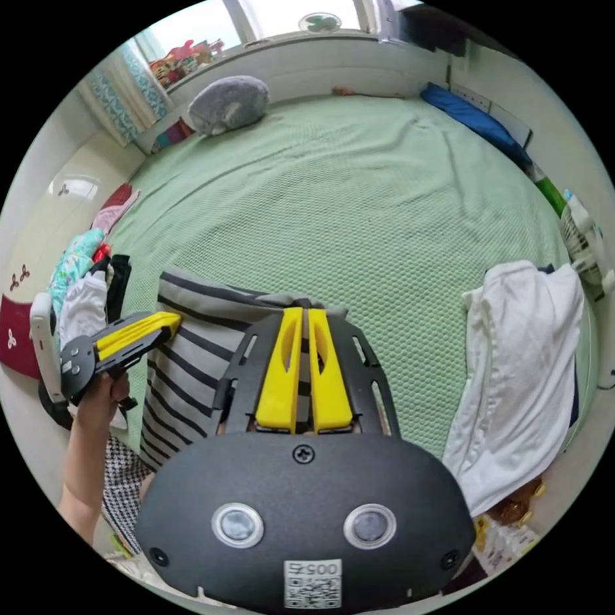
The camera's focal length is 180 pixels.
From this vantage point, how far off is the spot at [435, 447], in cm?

14 cm

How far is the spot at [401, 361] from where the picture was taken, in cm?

17 cm

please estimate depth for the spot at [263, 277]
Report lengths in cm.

25 cm

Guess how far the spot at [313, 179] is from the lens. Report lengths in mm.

296 mm

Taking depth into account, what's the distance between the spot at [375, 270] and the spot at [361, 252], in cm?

3 cm

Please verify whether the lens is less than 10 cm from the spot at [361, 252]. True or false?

False

